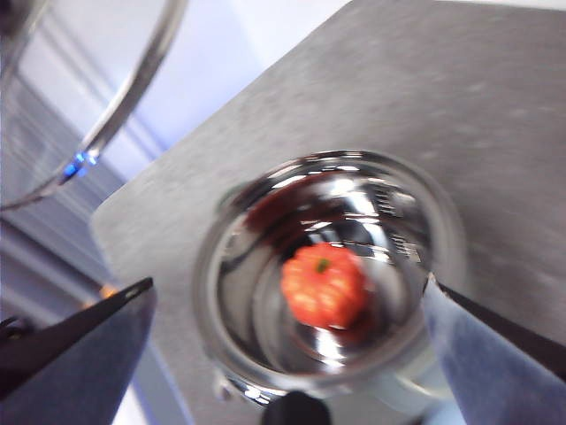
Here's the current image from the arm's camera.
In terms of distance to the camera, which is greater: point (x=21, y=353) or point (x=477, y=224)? Point (x=477, y=224).
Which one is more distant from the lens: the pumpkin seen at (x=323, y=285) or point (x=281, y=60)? Point (x=281, y=60).
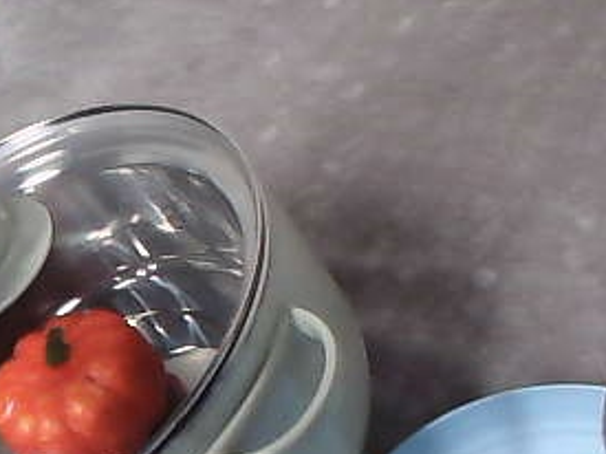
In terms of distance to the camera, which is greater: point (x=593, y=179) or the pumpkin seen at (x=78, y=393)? Point (x=593, y=179).
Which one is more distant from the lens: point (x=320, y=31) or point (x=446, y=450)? Point (x=320, y=31).
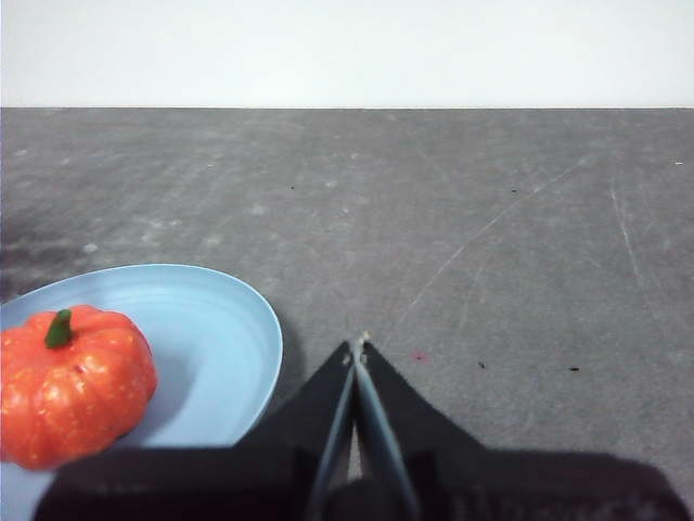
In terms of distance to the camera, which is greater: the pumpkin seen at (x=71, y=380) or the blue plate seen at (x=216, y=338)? The blue plate.
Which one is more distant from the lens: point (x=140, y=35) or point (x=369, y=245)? Point (x=140, y=35).
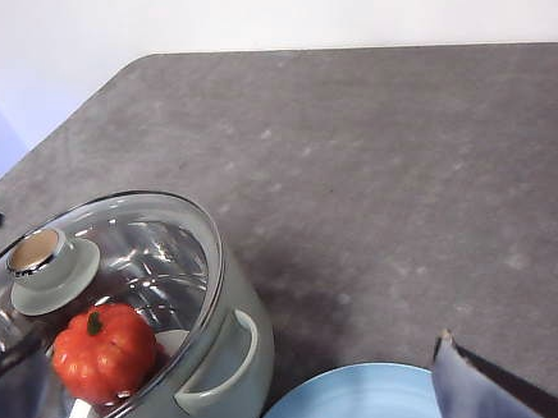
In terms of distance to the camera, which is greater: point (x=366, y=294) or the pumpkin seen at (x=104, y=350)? Point (x=366, y=294).
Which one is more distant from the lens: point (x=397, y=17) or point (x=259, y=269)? Point (x=397, y=17).
